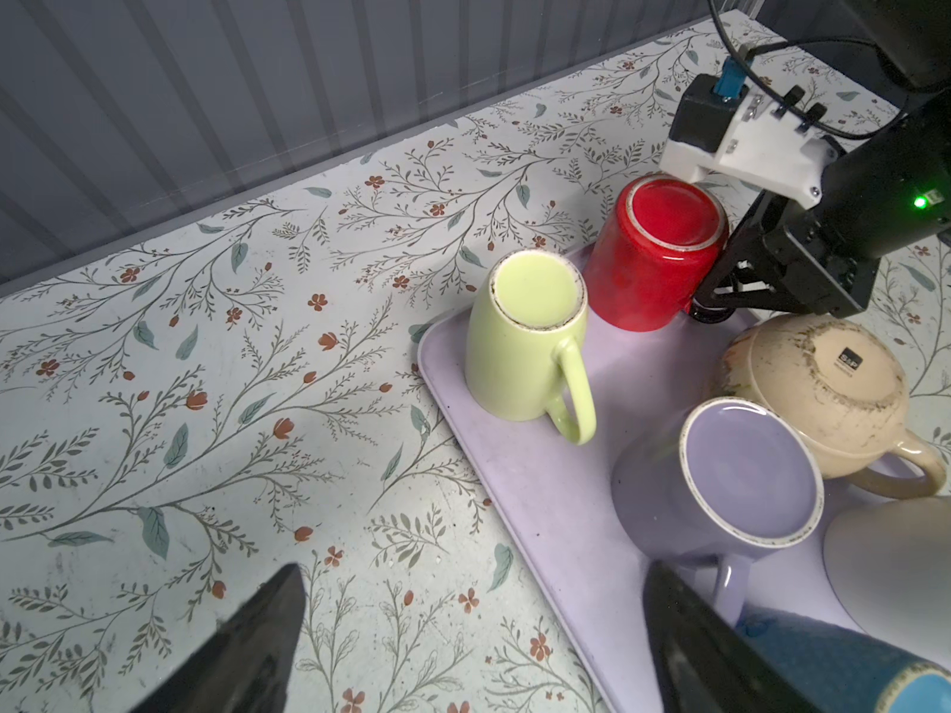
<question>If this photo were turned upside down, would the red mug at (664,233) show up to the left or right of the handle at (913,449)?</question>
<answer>Right.</answer>
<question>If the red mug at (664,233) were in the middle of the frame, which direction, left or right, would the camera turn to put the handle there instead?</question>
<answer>Right.</answer>
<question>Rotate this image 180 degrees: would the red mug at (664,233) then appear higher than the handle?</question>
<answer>No.</answer>
